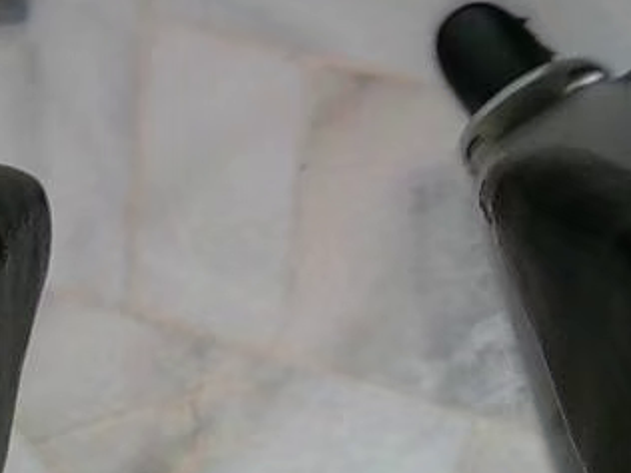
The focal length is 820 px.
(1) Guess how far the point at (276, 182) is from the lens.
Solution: Approximately 65.3 cm
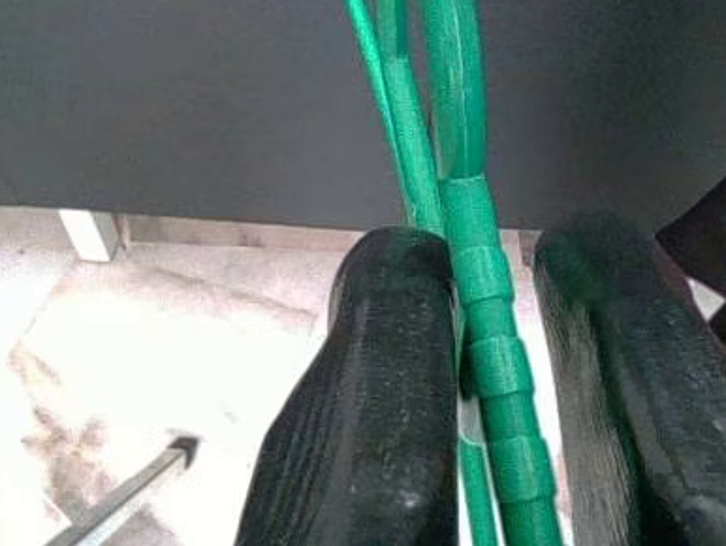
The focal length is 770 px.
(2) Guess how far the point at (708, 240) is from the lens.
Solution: Approximately 40.7 cm
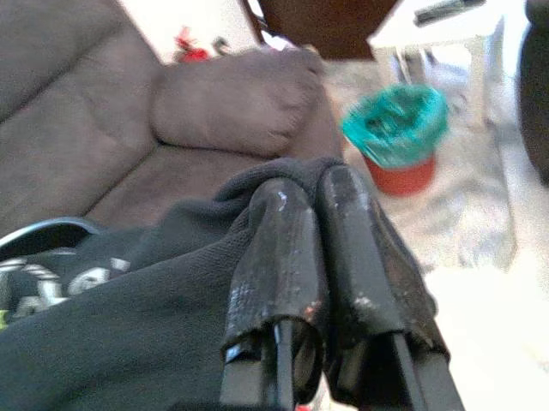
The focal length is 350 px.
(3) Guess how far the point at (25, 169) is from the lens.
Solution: Approximately 85.3 cm
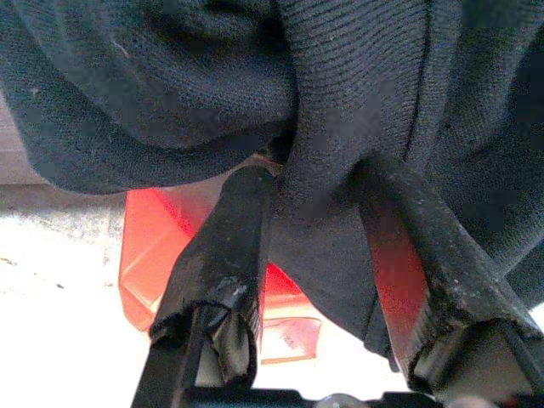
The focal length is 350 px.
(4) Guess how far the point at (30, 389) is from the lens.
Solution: Approximately 64.9 cm
